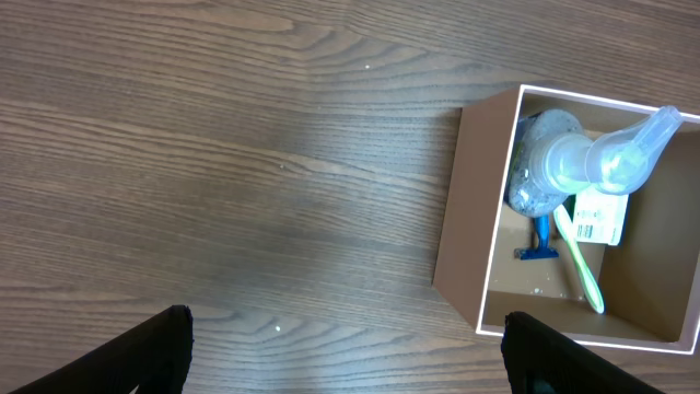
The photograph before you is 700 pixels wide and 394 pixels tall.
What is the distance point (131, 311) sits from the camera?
13.25 inches

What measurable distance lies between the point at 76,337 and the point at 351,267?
27.0 centimetres

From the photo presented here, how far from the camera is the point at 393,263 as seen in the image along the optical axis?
35.7 cm

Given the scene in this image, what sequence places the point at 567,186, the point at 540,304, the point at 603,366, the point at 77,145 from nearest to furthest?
1. the point at 603,366
2. the point at 567,186
3. the point at 77,145
4. the point at 540,304

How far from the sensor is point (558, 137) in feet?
0.77

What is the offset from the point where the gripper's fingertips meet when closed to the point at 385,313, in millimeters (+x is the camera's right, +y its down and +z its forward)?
(36, 83, 266)

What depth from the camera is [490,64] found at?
0.35 metres

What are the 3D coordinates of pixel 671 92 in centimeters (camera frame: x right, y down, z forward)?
(33.6, -11.1, 37.0)

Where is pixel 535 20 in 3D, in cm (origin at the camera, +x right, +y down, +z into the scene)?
(18.3, -17.7, 34.9)

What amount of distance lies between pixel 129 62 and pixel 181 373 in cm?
32.2

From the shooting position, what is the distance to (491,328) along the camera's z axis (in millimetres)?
266

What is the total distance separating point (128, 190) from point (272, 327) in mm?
188

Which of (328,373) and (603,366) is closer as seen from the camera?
(603,366)

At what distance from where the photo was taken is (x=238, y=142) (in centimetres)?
33.2

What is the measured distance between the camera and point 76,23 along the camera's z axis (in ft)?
1.01

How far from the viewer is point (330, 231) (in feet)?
1.14

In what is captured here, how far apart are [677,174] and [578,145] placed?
171mm

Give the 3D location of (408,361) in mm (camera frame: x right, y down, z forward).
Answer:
(59, 170, 369)

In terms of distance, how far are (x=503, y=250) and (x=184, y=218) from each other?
31.9 cm

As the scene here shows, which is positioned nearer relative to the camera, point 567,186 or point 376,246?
point 567,186

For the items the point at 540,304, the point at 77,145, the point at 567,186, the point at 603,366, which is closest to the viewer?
the point at 603,366

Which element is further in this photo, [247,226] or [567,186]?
[247,226]

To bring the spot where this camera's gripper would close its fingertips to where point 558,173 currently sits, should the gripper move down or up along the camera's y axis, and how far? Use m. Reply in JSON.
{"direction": "up", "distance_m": 0.050}

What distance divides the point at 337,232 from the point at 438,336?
0.15 m

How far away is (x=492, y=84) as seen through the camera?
0.35 meters

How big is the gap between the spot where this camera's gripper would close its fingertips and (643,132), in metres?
0.20

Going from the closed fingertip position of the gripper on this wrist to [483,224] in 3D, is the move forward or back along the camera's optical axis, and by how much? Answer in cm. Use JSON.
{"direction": "forward", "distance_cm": 17.7}
